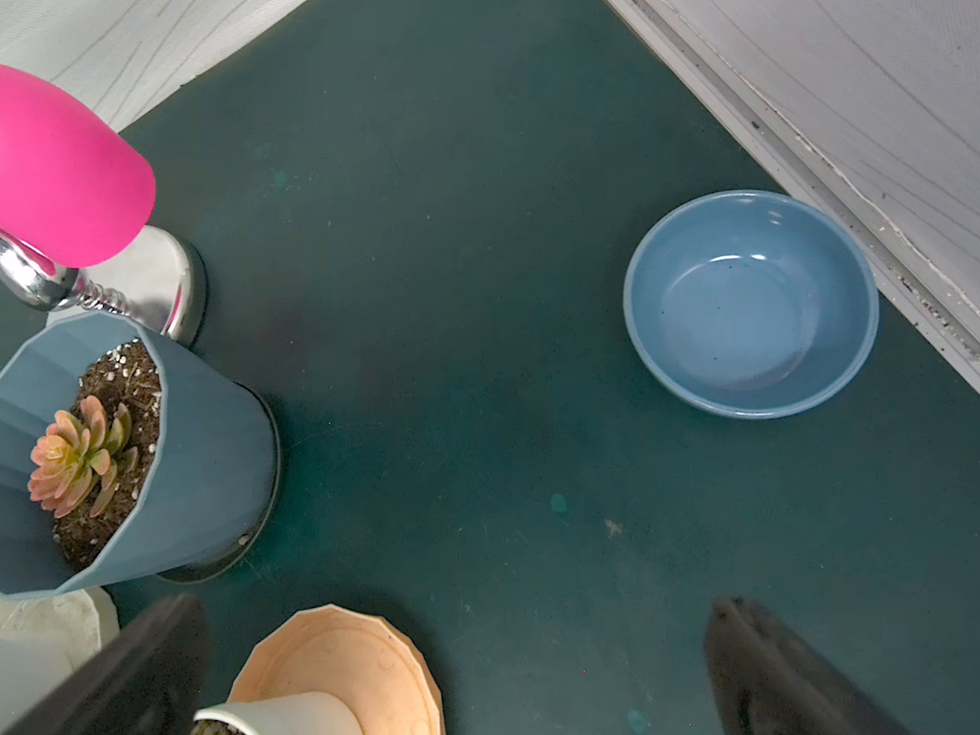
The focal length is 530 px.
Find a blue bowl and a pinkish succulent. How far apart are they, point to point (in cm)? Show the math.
Blue bowl: at (751, 298), depth ~ 31.1 cm
Pinkish succulent: at (79, 456), depth ~ 29.1 cm
Offset in the image plane ~ 39.0 cm
Depth offset = 31.1 - 29.1 = 2.0 cm
Total distance = sqrt(offset in the image plane**2 + depth offset**2) = sqrt(39.0**2 + 2.0**2) = 39.1 cm
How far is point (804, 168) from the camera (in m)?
0.373
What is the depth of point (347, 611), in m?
0.315
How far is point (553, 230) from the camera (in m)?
0.371
